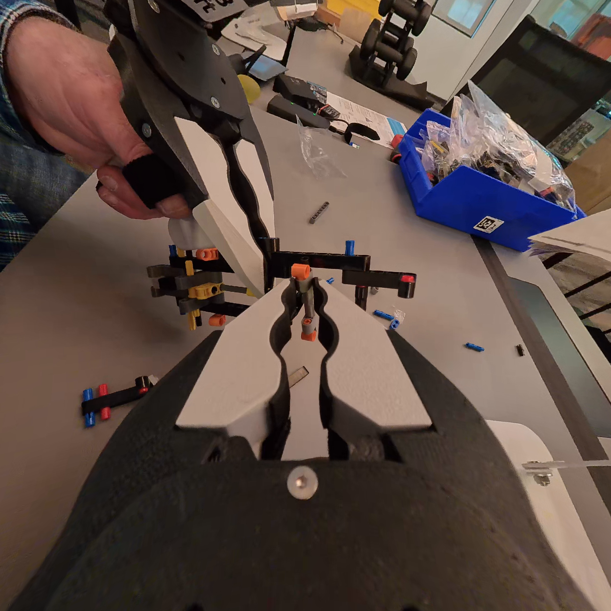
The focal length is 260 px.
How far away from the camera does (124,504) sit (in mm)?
49

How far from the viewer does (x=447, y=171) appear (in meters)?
0.45

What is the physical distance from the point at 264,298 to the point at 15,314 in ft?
0.67

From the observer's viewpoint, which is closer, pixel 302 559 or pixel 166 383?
pixel 302 559

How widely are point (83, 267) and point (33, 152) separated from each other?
0.17 meters

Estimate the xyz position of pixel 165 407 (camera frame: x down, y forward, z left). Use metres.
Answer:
(0.027, 0.067, 0.036)

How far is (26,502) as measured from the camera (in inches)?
5.51

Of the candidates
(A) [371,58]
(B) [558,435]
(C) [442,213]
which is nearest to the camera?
(B) [558,435]

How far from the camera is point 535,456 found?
261 millimetres

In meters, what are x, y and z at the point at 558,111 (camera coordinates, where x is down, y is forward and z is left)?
(-0.709, 0.935, -0.924)

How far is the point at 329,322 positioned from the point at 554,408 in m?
0.38

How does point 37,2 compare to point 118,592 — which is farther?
point 37,2

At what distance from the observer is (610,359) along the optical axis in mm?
1404

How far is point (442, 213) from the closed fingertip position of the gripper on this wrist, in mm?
412

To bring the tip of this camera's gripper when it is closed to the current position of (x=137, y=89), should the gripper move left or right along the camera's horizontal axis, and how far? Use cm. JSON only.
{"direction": "left", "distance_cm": 7.5}

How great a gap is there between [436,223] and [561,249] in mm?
290

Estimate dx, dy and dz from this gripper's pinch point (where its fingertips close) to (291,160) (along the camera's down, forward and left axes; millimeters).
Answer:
(-225, 273, 25)

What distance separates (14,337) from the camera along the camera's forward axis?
177 mm

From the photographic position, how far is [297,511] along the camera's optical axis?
45mm

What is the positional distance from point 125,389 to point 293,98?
651 mm

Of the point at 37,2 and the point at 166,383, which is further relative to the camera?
the point at 37,2

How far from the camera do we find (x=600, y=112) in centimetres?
360.4

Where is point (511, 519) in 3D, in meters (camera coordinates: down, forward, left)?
(0.040, 0.048, -0.039)

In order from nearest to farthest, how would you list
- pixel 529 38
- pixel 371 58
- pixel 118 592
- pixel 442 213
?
pixel 118 592 → pixel 442 213 → pixel 371 58 → pixel 529 38

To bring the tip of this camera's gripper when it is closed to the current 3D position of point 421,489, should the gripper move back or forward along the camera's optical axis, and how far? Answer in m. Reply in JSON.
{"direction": "back", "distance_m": 0.104}

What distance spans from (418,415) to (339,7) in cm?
185.5

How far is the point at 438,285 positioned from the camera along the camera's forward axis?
1.220 feet
